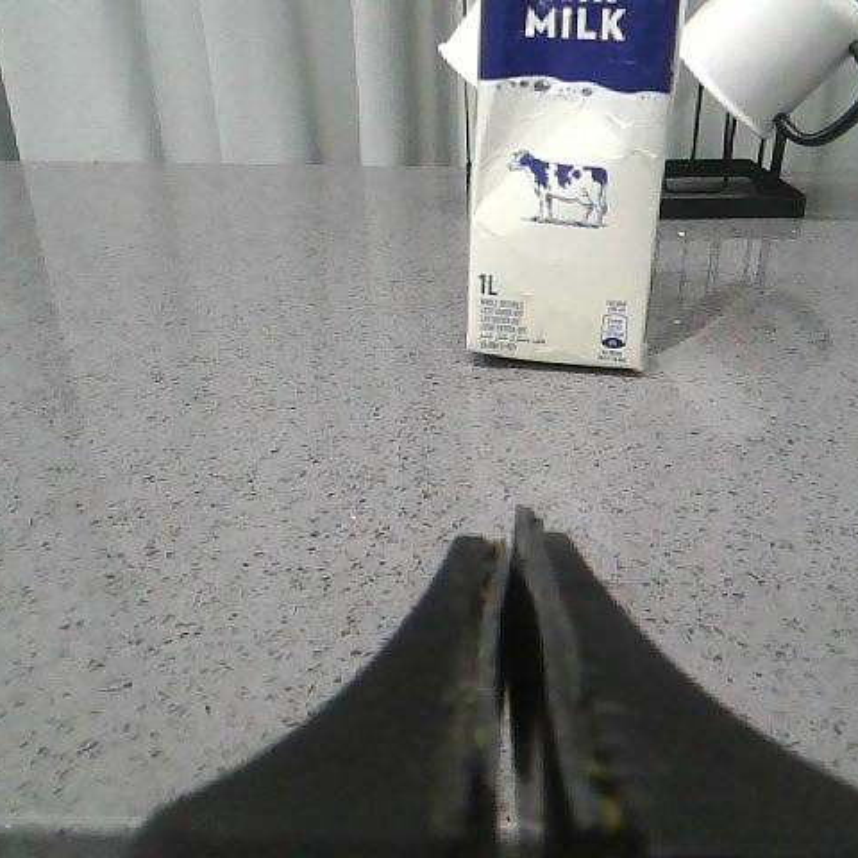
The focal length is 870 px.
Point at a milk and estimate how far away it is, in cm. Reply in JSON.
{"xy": [574, 72], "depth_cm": 31.3}
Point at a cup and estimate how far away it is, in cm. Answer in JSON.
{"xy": [762, 54], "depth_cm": 51.8}
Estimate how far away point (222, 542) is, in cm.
25.6
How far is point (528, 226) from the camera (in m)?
0.337
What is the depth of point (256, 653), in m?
0.215
